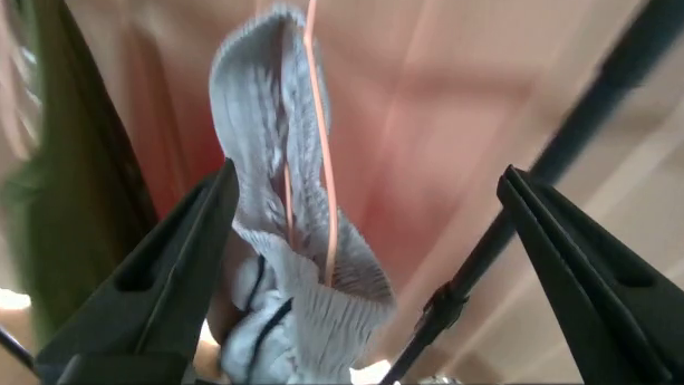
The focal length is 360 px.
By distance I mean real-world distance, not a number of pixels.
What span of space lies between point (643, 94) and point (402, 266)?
17.60 inches

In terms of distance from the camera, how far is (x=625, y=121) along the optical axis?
41.1 centimetres

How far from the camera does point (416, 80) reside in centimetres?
42.1

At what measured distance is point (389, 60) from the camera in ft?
1.333

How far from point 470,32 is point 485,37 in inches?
0.67

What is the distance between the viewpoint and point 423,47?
1.280 ft

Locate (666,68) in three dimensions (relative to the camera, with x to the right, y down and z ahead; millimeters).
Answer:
(325, -124, 362)

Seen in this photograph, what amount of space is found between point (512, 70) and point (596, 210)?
0.872 ft

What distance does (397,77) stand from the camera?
1.379ft

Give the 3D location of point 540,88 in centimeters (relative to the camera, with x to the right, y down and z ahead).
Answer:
(21.9, -11.5, 40.1)

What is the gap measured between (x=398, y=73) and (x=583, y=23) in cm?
18.2

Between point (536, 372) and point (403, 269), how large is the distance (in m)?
0.577

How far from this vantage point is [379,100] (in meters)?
0.447

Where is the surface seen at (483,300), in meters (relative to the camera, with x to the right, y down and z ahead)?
(0.290, 0.222, 0.743)

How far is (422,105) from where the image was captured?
44.2 cm

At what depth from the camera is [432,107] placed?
0.443 metres

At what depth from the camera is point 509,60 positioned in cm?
38.5
